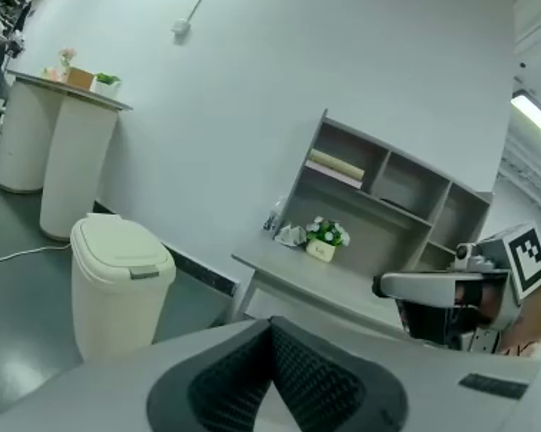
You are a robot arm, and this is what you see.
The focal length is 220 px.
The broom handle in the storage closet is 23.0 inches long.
Camera-to-bin at x=116, y=281 range in m? Digits only.

0.383

The bin at x=116, y=281 to pixel x=80, y=206, how far in m? Digits only.

0.935

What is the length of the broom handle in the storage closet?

23.0 inches

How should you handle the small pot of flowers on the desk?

Grip the pot gently, keeping it upright.

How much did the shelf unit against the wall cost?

I can't tell its price from the photo.

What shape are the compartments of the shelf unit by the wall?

The compartments are roughly rectangular.

